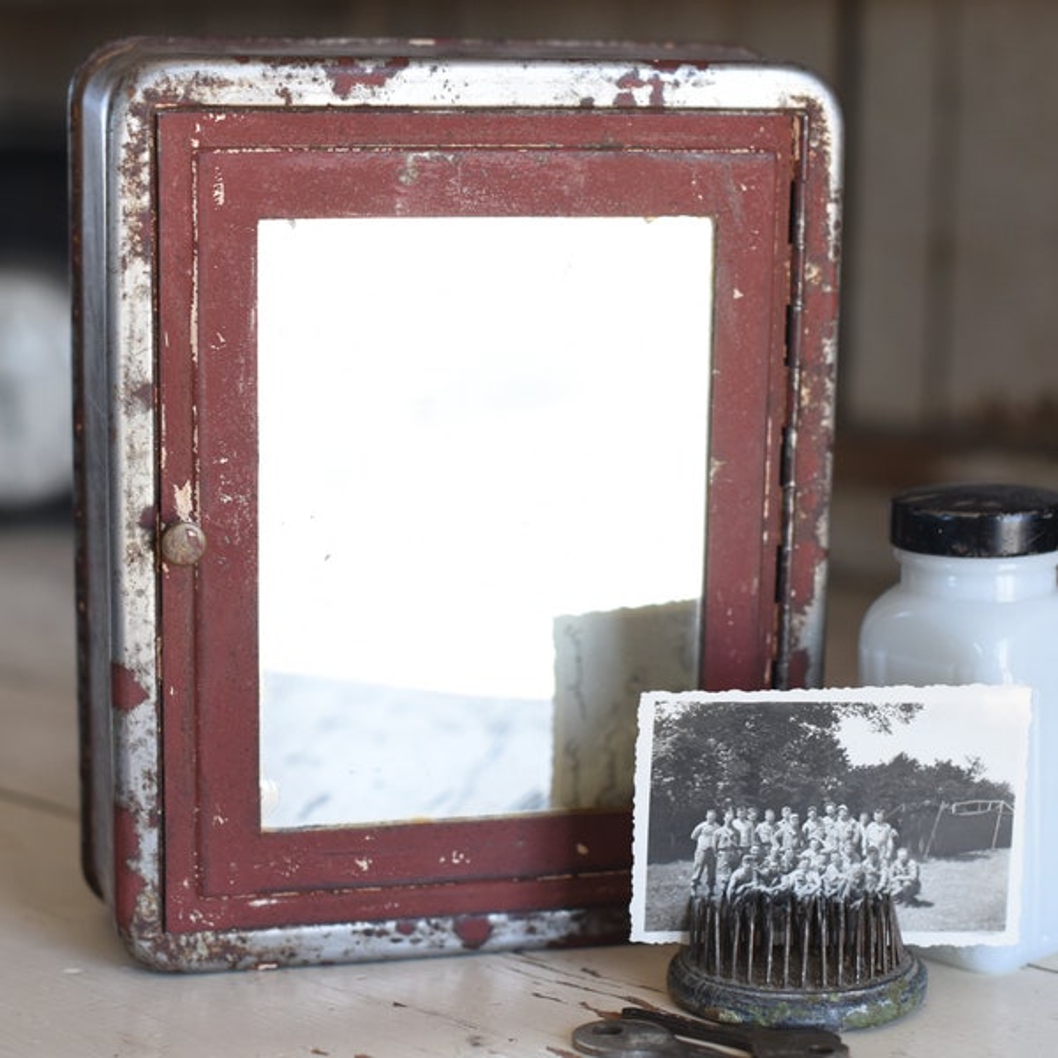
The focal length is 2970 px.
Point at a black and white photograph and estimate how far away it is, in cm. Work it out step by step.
Location: (836, 803)
Endpoints: (635, 803), (1023, 806)
Apparent size = √((1023 - 635)² + (806 - 803)²) = 388 px
Real size ≈ 10.7 cm
Depth = focal length × real size / apparent size = 2970 × 10.7 / 388 = 81.9 cm
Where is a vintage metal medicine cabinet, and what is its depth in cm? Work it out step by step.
Location: (432, 471)
Endpoints: (256, 965), (566, 48)
Apparent size = √((566 - 256)² + (965 - 48)²) = 968 px
Real size ≈ 27.3 cm
Depth = focal length × real size / apparent size = 2970 × 27.3 / 968 = 83.8 cm
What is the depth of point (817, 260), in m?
0.849
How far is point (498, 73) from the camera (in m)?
0.818
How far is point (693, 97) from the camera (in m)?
0.831
